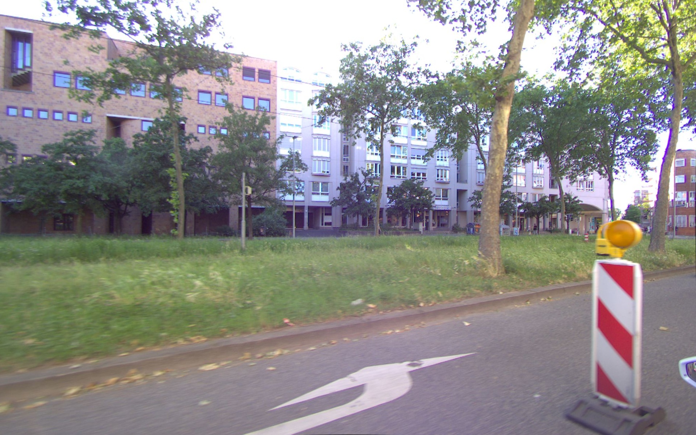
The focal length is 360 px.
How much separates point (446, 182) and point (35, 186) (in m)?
45.1

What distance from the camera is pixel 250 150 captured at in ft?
85.0

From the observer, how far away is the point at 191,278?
6480 mm

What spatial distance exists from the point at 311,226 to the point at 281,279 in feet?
143

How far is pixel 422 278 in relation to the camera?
676 centimetres

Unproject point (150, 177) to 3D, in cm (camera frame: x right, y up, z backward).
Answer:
(-1547, 321, -2762)

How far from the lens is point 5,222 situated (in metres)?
35.0

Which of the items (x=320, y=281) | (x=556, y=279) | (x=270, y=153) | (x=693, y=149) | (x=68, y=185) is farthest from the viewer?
(x=693, y=149)

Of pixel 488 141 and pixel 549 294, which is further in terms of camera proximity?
pixel 488 141

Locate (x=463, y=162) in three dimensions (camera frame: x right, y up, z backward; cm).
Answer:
(1708, 843, -5418)

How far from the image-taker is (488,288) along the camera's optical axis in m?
6.83

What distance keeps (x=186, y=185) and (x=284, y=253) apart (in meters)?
16.6

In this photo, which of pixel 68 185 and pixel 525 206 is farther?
pixel 525 206

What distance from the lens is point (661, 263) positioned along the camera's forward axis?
11513mm

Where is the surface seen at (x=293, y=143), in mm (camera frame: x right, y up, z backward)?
(-7019, 9083, -44157)

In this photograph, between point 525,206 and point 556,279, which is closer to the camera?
point 556,279

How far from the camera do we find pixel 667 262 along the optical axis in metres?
11.8

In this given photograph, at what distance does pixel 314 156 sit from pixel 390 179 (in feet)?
36.6

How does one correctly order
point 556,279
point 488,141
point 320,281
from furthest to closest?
point 488,141, point 556,279, point 320,281

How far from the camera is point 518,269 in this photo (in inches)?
342

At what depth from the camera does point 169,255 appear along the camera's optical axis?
12.6 m

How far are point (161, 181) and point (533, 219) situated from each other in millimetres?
57515

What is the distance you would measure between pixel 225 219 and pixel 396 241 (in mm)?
31159
